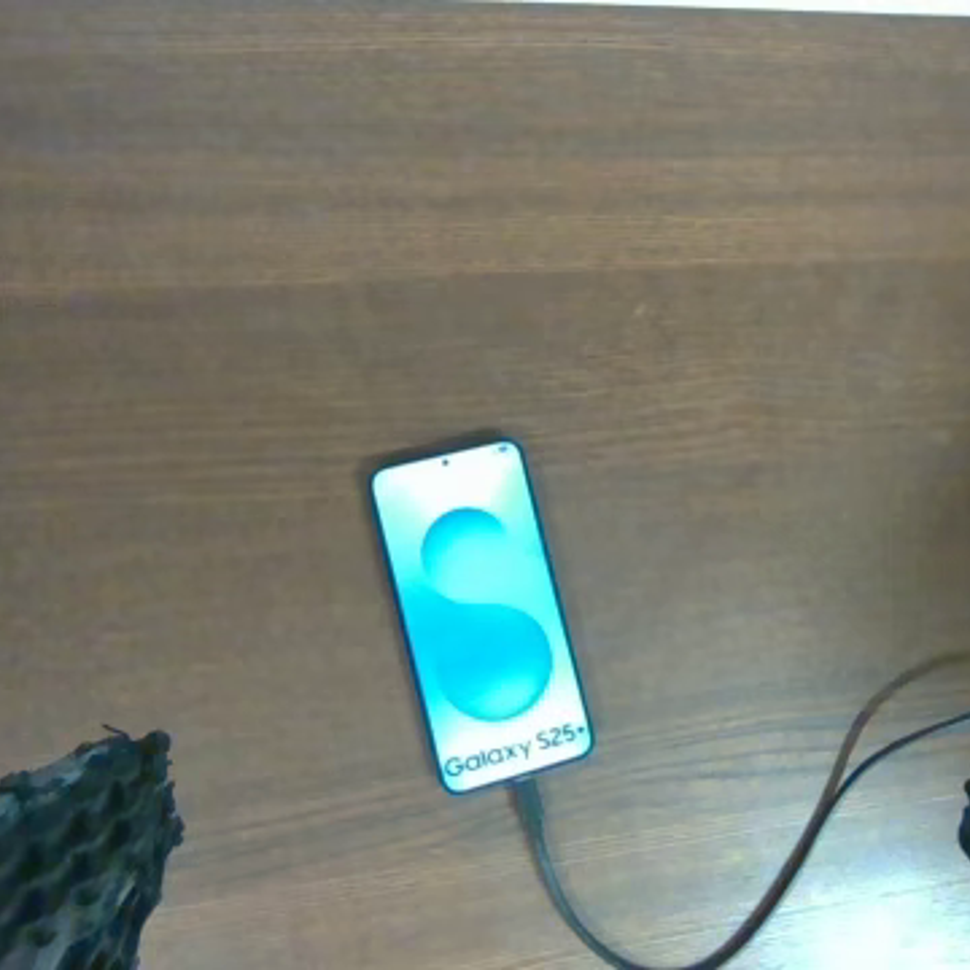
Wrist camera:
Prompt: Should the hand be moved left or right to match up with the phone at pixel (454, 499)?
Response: left

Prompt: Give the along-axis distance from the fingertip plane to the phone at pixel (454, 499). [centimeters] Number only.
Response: 30.4

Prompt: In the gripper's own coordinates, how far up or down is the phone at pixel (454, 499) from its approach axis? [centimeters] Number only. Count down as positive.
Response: 11.8

